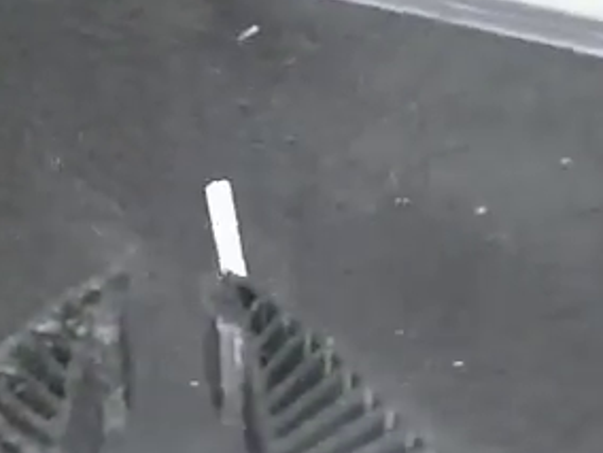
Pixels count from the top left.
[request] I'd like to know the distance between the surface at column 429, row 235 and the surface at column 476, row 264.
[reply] 1.1 centimetres.
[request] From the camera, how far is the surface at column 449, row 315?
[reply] 19.0 centimetres.
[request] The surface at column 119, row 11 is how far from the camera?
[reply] 16.5 centimetres.
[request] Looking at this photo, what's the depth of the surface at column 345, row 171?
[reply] 17.9 centimetres.
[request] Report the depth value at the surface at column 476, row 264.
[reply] 18.7 centimetres.
